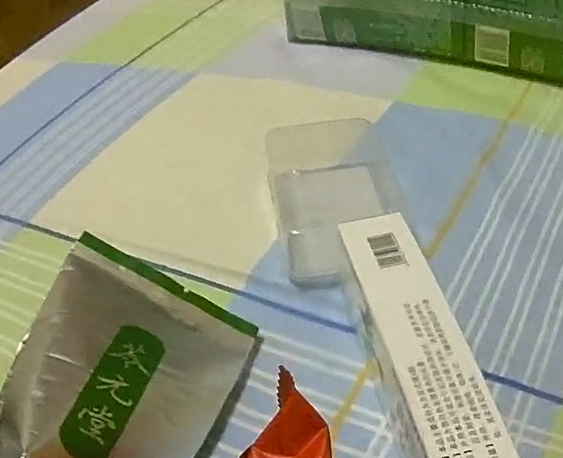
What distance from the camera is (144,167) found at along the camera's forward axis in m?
0.361

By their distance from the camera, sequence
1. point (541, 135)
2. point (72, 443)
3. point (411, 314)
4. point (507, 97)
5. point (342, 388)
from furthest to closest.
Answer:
point (507, 97) > point (541, 135) > point (342, 388) > point (411, 314) > point (72, 443)

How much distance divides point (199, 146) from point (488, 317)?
0.198 meters

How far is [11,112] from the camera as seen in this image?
44.9cm

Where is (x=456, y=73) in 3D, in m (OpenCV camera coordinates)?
(0.113, -0.107, 0.399)

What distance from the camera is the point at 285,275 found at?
28.0 centimetres

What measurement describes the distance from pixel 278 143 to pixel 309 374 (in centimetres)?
16.0

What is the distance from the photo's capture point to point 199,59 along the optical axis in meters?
0.457

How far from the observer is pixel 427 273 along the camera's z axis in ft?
0.715

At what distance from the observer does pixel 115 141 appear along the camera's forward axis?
1.274 feet

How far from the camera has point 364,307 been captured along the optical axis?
0.721ft

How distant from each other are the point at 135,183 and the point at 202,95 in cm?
9.6

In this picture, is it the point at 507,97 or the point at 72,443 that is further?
the point at 507,97

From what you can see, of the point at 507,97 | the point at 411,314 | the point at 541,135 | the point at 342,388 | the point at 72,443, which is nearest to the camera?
the point at 72,443

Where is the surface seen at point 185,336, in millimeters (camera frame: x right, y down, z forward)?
(-35, 38, 224)

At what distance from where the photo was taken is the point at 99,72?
1.543 feet

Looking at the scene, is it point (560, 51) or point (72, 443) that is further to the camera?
point (560, 51)

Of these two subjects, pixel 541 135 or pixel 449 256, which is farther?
pixel 541 135

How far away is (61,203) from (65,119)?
0.102 metres

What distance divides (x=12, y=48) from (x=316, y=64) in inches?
34.86

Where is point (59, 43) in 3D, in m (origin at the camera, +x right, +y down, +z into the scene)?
(-0.198, -0.179, 0.537)

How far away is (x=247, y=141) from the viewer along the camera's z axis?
1.193ft

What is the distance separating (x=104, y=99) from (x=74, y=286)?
0.855 ft
